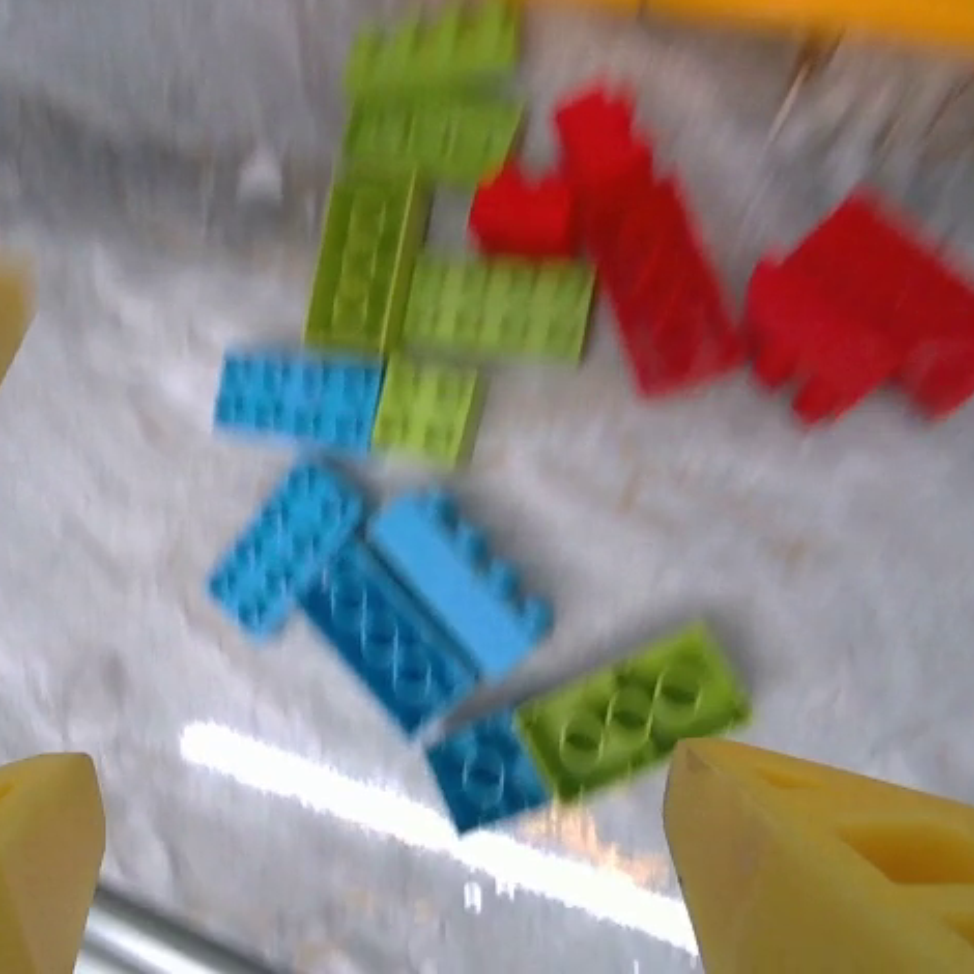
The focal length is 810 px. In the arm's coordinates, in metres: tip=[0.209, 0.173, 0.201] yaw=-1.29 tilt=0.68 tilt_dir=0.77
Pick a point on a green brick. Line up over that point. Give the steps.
Green brick: pixel (616, 720)
Going straight down, the gripper lands at: (585, 657)
Offset right in the image ≈ 0.011 m
Offset up in the image ≈ -0.018 m
Image right, in the arm's axes = (cos(yaw), sin(yaw)) = (cos(-1.29), sin(-1.29)) = (0.277, -0.961)
Image up, in the arm's axes = (-sin(yaw), cos(yaw)) = (0.961, 0.277)
Move = offset right * image right + offset up * image up = 0.011 * (0.277, -0.961) + (-0.018) * (0.961, 0.277) = (-0.014, -0.016) m
New position = tip + move = (0.209, 0.173) + (-0.014, -0.016) = (0.195, 0.157) m
Length of the move = sqrt((-0.014)^2 + (-0.016)^2) = 0.021 m
Lined up before the move (within 0.02 m)? 0.021 >= 0.02, so no
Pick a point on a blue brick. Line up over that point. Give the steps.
Blue brick: pixel (469, 589)
Going straight down, the gripper lands at: (585, 657)
Offset right in the image ≈ -0.030 m
Offset up in the image ≈ 0.023 m
Image right, in the arm's axes = (cos(yaw), sin(yaw)) = (cos(-1.29), sin(-1.29)) = (0.277, -0.961)
Image up, in the arm's axes = (-sin(yaw), cos(yaw)) = (0.961, 0.277)
Move = offset right * image right + offset up * image up = -0.030 * (0.277, -0.961) + 0.023 * (0.961, 0.277) = (0.014, 0.035) m
New position = tip + move = (0.209, 0.173) + (0.014, 0.035) = (0.223, 0.208) m
Length of the move = sqrt(0.014^2 + 0.035^2) = 0.038 m
Lined up before the move (within 0.02 m)? 0.038 >= 0.02, so no
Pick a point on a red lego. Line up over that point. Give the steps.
Red lego: pixel (521, 216)
Going straight down, the gripper lands at: (585, 657)
Offset right in the image ≈ -0.008 m
Offset up in the image ≈ 0.140 m
Image right, in the arm's axes = (cos(yaw), sin(yaw)) = (cos(-1.29), sin(-1.29)) = (0.277, -0.961)
Image up, in the arm's axes = (-sin(yaw), cos(yaw)) = (0.961, 0.277)
Move = offset right * image right + offset up * image up = -0.008 * (0.277, -0.961) + 0.140 * (0.961, 0.277) = (0.132, 0.046) m
New position = tip + move = (0.209, 0.173) + (0.132, 0.046) = (0.341, 0.219) m
Length of the move = sqrt(0.132^2 + 0.046^2) = 0.140 m
Lined up before the move (within 0.02 m)? 0.140 >= 0.02, so no
